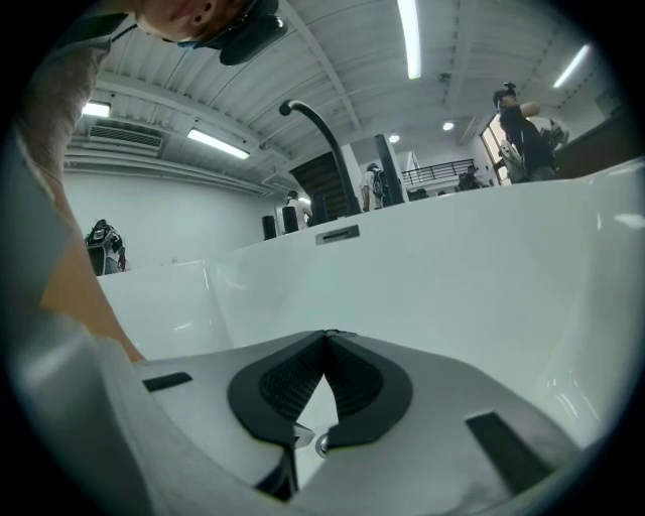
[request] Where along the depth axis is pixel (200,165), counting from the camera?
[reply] 2.50 meters
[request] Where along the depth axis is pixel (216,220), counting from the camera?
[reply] 3.02 meters
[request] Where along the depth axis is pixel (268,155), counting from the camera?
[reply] 2.94 meters
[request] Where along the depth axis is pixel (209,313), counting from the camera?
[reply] 0.70 meters
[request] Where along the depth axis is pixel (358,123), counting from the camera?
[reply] 2.20 meters
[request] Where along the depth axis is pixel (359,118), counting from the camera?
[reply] 2.28 meters
